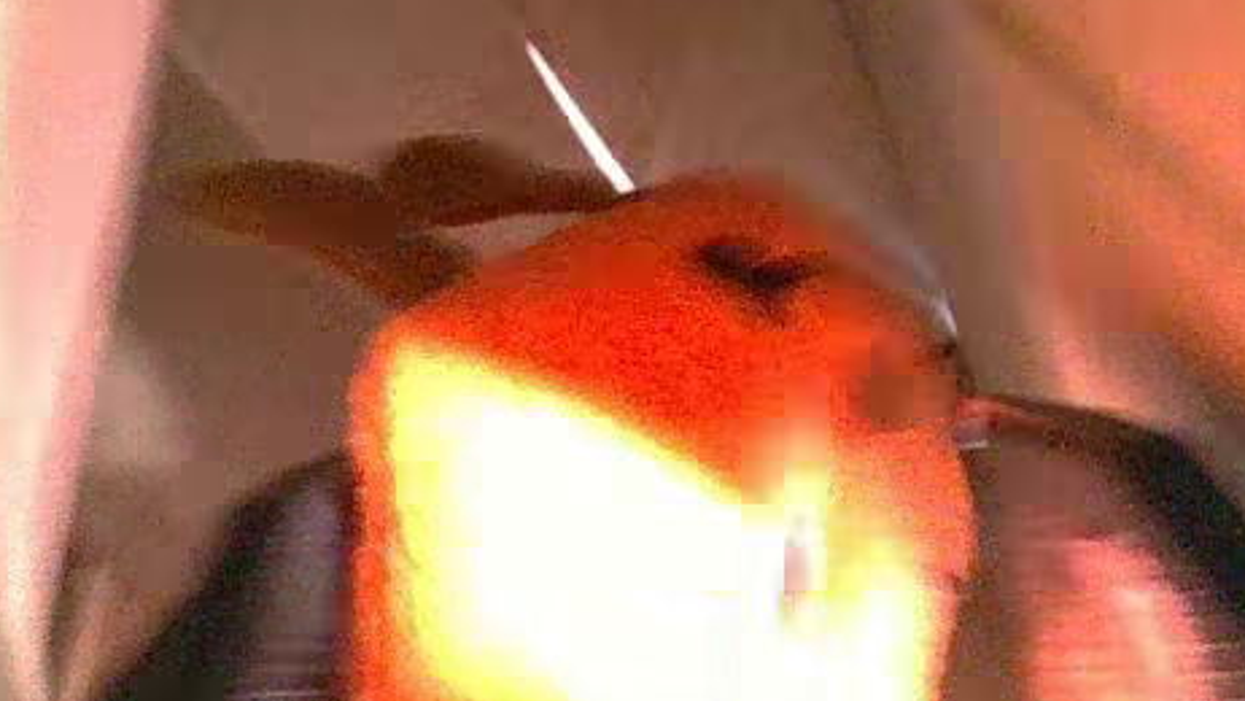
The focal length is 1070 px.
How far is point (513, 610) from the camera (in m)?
0.081
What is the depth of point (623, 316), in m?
0.087
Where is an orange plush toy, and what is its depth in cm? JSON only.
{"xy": [661, 562], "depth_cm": 7.8}
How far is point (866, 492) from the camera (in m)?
0.092
